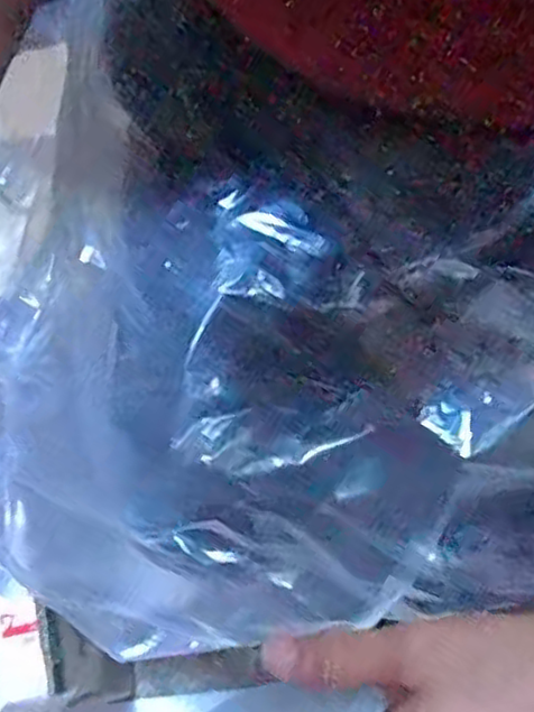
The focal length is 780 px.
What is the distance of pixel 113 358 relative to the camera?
1.416 ft

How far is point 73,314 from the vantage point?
0.454m

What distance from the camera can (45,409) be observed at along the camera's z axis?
0.449m

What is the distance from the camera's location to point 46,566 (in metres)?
0.422

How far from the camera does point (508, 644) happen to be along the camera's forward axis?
294 mm

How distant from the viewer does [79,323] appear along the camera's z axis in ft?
1.479

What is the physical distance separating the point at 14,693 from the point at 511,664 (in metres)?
0.511

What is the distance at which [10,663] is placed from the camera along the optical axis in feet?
2.186

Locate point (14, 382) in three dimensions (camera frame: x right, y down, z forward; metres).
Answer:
(-0.147, 0.017, 0.458)

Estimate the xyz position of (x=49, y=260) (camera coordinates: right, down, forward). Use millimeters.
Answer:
(-129, -56, 476)

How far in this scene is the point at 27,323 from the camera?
464mm

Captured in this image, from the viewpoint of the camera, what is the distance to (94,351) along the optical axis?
43.7cm

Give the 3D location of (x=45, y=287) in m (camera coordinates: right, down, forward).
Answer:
(-0.130, -0.039, 0.467)
